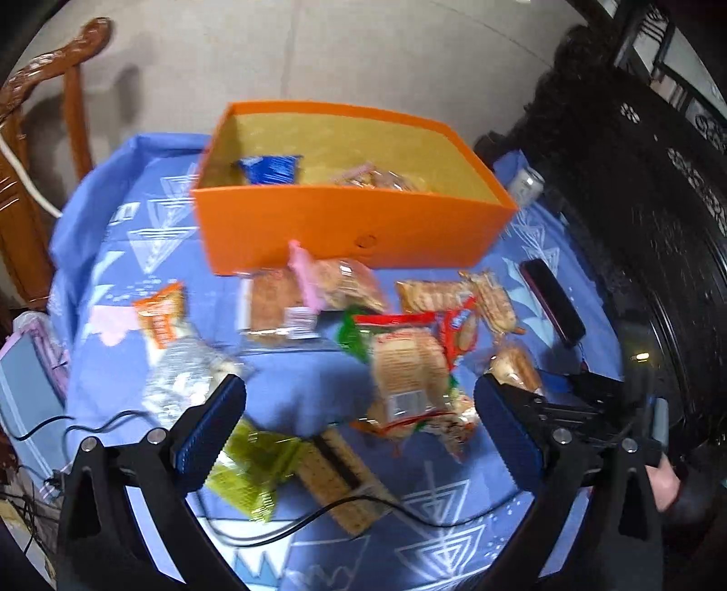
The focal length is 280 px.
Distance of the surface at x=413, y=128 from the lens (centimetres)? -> 38.1
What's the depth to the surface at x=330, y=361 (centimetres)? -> 25.9
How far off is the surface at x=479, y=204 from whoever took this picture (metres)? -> 0.257
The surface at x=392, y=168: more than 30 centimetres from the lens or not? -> yes
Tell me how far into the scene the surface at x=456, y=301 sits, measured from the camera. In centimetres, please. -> 30.6
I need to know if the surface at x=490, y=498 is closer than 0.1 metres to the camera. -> no
